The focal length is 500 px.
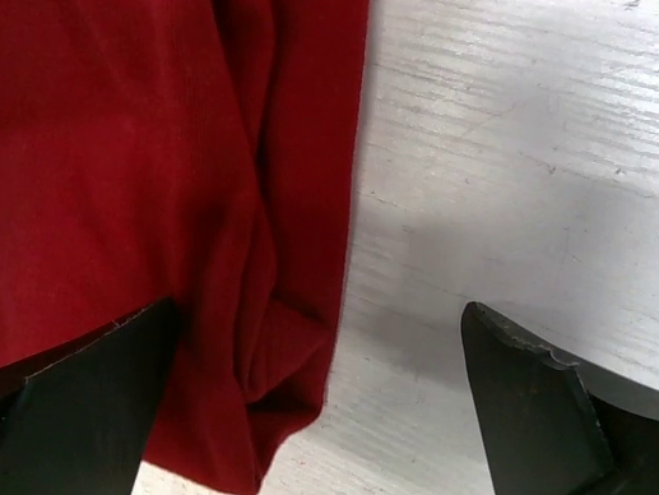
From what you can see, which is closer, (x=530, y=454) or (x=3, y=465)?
(x=3, y=465)

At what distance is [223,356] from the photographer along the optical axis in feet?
0.471

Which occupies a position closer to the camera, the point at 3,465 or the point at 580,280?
the point at 3,465

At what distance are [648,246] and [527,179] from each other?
0.118 feet

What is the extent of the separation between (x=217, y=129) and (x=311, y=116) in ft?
0.088

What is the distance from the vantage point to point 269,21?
0.135 m

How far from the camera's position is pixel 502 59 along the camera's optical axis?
130 mm

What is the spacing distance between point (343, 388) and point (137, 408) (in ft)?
0.240

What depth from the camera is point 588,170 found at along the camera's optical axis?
0.130m

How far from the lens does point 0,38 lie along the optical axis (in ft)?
0.551

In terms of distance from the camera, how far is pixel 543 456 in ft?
0.304

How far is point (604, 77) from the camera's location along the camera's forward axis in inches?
4.85

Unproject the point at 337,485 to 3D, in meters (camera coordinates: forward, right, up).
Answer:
(0.185, 0.003, -0.089)

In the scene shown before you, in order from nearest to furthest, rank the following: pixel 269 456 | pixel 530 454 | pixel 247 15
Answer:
pixel 530 454
pixel 247 15
pixel 269 456

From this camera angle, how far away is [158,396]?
0.138m

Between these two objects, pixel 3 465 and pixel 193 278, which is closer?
pixel 3 465

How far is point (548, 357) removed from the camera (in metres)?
0.100

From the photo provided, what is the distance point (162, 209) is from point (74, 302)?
59 millimetres

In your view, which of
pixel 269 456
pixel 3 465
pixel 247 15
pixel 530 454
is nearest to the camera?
pixel 3 465

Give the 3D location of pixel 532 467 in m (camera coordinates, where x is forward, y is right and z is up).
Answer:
(0.098, 0.041, -0.044)

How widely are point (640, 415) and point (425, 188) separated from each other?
8.9 cm

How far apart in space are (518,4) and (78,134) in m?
0.142

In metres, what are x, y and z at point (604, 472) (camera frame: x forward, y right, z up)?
(0.072, 0.041, -0.033)
